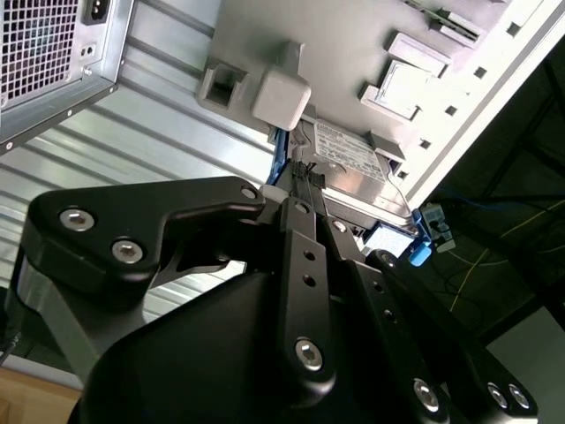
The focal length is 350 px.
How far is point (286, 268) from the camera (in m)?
0.086
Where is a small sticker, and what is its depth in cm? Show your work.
Pixel: (336, 146)
Opposite edges: (315, 137), (379, 165)
Size in the image = sqrt((379 - 315)^2 + (165 - 137)^2) = 70 px
Real size: about 6.0 cm
Distance = focal length * real size / size in the image = 350 * 6.0 / 70 = 30.0 cm
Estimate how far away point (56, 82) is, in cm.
26.0
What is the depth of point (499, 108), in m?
0.334
